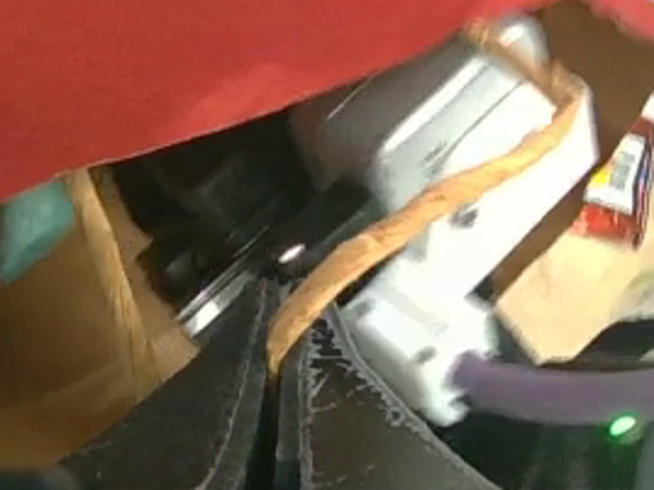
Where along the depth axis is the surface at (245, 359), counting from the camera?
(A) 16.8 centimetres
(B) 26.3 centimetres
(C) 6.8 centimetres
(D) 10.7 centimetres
D
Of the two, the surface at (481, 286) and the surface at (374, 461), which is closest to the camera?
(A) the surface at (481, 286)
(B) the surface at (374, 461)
B
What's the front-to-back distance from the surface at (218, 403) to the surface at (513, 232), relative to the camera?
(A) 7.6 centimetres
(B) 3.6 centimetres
A
